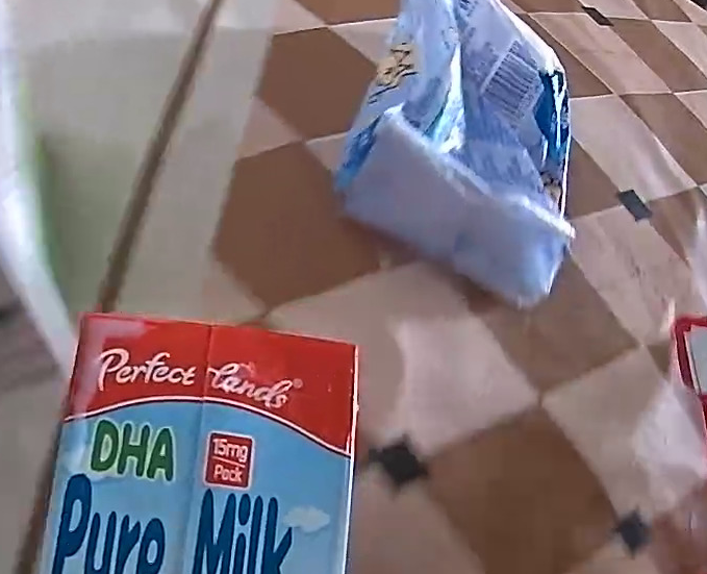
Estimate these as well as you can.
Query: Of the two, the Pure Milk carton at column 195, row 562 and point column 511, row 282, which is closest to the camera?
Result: Pure Milk carton at column 195, row 562
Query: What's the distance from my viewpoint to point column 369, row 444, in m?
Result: 0.169
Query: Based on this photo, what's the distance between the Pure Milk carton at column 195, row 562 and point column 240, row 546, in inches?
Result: 0.3
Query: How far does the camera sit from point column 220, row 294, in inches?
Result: 6.9
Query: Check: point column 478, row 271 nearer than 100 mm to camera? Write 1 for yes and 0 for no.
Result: 0
